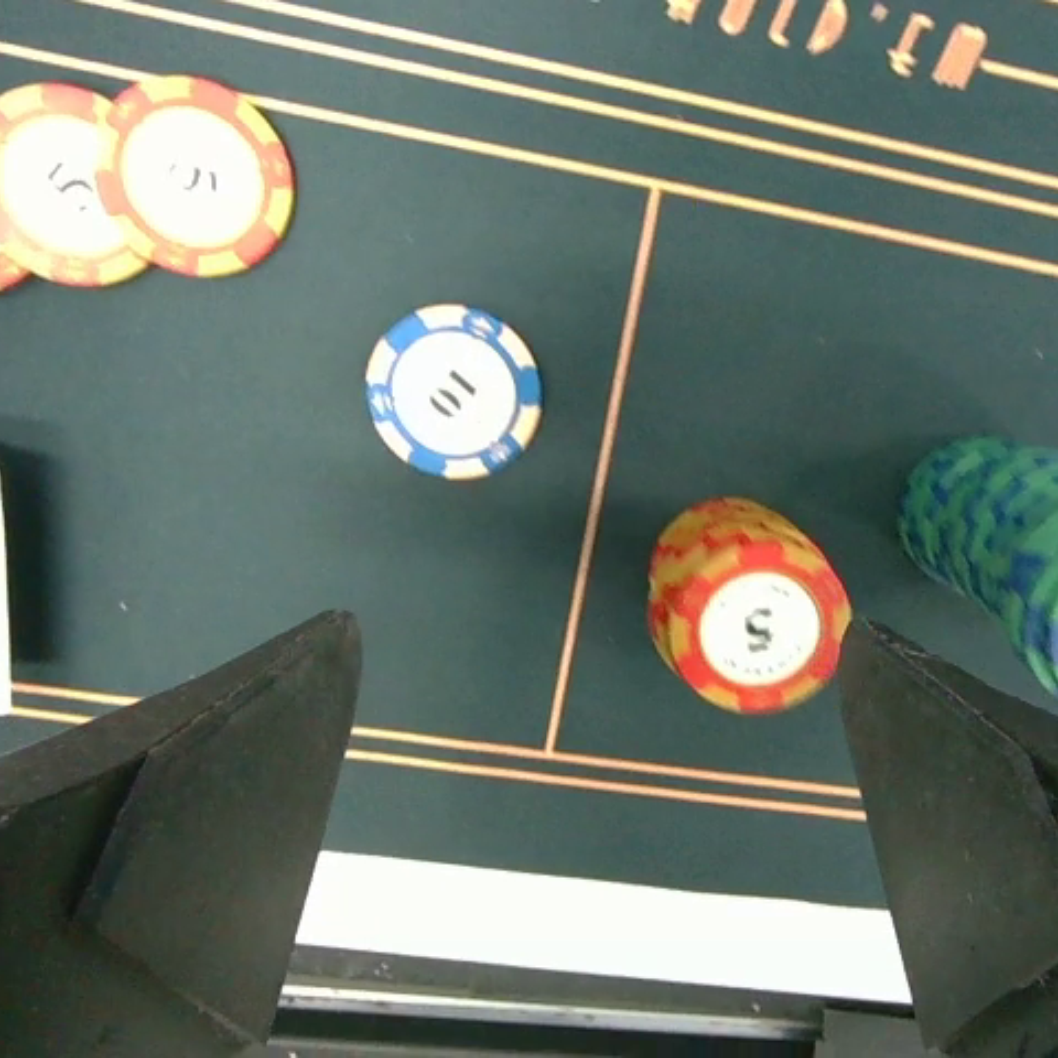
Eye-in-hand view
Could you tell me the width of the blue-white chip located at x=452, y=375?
Looks like 0.040 m.
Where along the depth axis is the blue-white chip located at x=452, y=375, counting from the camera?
The depth is 0.201 m.
